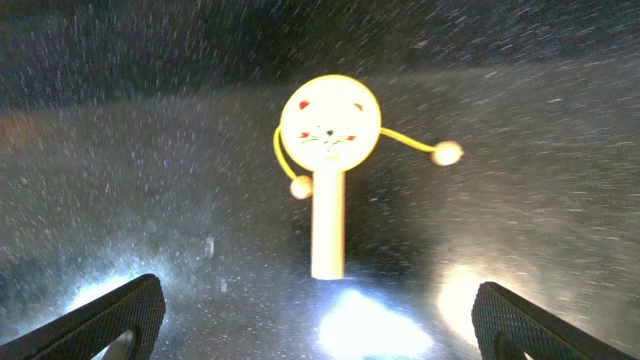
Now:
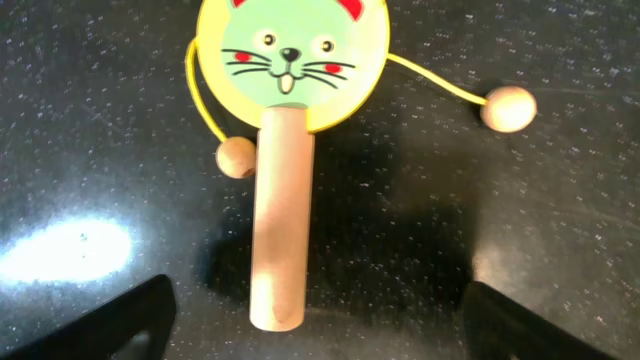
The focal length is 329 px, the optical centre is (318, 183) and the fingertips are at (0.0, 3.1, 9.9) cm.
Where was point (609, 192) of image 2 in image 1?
[514, 195]
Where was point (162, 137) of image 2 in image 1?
[258, 179]
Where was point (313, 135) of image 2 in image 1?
[343, 173]
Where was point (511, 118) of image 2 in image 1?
[448, 157]
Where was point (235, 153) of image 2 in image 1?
[301, 184]
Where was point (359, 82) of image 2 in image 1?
[366, 144]
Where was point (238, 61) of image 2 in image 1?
[303, 136]
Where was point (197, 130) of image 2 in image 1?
[278, 174]
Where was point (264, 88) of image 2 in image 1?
[317, 149]
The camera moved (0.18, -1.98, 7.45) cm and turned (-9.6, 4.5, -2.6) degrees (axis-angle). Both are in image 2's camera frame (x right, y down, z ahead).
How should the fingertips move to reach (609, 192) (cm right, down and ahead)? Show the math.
Match in image 1: (514, 195)
Lens distortion: small
Without the rotation = (514, 195) rotated by (9.6, -4.5, 2.6) degrees = (482, 148)
Parallax in x = 482 - 609 = -127 px
Pixels from centre = 482 - 318 = 164 px
Depth = (focal length · move right - pixels from centre · move ahead) / parallax = (329 · 0.18 - 164 · 7.45) / (-127) = (59.22 - 1221.8) / (-127) = -1162.58 / (-127) = 9.2 cm
Right of the camera = (x - centre x) · depth / focal length = (609 - 318) · 9.2 / 329 = 8.1 cm
Down from the camera = (y - centre y) · depth / focal length = (192 - 183) · 9.2 / 329 = 0.3 cm
Offset = (right, down, depth) - fingertips = (8.1, 0.3, 9.2) - (0.0, 3.1, 9.9) = (8.1, -2.8, -0.7) cm
Between the fingers? no
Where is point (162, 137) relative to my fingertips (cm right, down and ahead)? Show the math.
Match in image 1: (258, 179)
Lens distortion: small
Without the rotation = (258, 179) rotated by (9.6, -4.5, 2.6) degrees = (231, 119)
Parallax in x = 231 - 162 = 69 px
Pixels from centre = 231 - 318 = -87 px
Depth = (focal length · move right - pixels from centre · move ahead) / parallax = (329 · 0.18 - (-87) · 7.45) / 69 = (59.22 - (-648.15)) / 69 = 707.37 / 69 = 10.3 cm
Right of the camera = (x - centre x) · depth / focal length = (162 - 318) · 10.3 / 329 = -4.9 cm
Down from the camera = (y - centre y) · depth / focal length = (137 - 183) · 10.3 / 329 = -1.4 cm
Offset = (right, down, depth) - fingertips = (-4.9, -1.4, 10.3) - (0.0, 3.1, 9.9) = (-4.9, -4.5, 0.4) cm
Between the fingers? no
